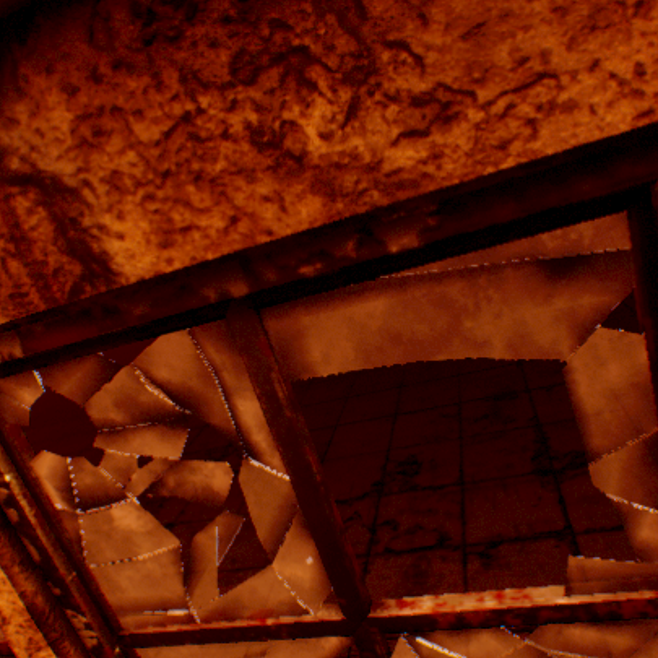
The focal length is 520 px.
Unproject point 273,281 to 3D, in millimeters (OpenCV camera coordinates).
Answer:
(-84, -71, 800)

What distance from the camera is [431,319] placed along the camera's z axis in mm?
6664

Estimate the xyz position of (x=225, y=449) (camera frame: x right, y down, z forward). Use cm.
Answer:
(-99, 116, 497)

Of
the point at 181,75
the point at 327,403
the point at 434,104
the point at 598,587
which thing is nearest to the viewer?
the point at 434,104

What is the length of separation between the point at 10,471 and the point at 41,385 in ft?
35.7

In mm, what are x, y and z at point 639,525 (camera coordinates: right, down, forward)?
(1559, 988, 2568)

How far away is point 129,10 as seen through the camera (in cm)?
66

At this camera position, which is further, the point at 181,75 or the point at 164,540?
the point at 164,540

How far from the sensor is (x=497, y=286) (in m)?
7.06

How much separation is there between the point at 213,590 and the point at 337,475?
119 cm

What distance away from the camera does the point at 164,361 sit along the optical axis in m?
9.17

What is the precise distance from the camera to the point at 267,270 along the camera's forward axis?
2.61 feet

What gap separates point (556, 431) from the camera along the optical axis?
3.54m

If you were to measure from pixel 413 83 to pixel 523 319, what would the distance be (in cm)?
543

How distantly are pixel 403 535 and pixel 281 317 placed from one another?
6341mm

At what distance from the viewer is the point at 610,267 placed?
250 inches

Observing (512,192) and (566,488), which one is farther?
(566,488)

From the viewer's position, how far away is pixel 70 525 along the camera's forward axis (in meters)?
1.15

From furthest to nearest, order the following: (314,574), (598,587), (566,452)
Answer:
(566,452), (314,574), (598,587)

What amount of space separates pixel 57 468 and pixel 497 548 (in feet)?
16.8

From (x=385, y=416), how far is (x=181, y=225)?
3.98m

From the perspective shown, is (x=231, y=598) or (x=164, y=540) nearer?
(x=231, y=598)

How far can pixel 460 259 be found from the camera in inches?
319
